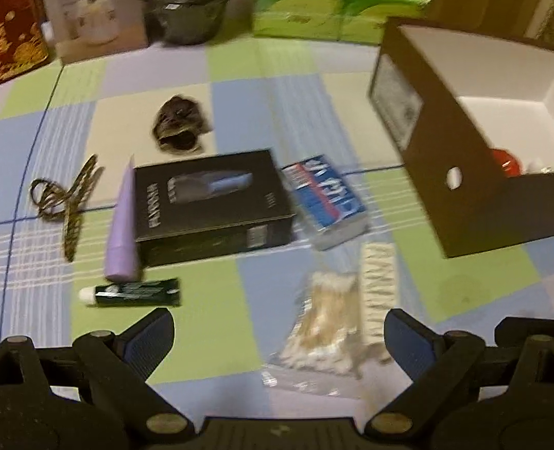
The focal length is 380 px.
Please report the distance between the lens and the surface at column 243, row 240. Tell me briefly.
The surface at column 243, row 240 sits 30.8 centimeters from the camera.
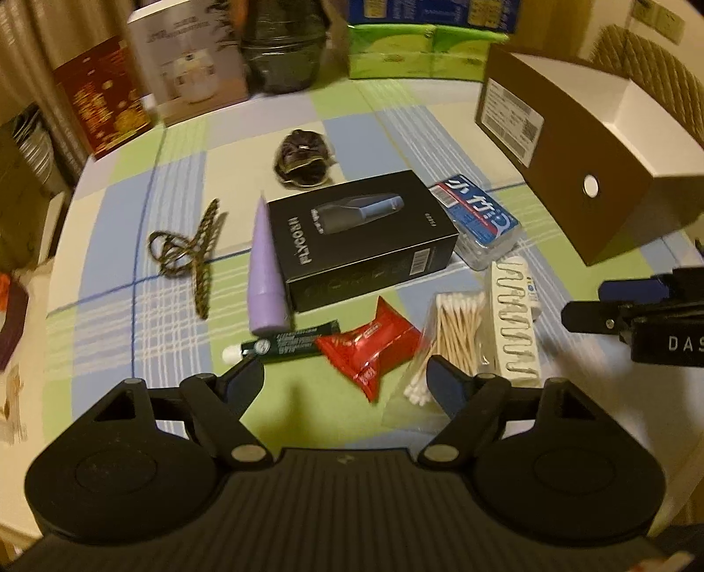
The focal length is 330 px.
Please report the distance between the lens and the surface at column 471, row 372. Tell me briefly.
The surface at column 471, row 372 sits 17.6 centimeters from the camera.
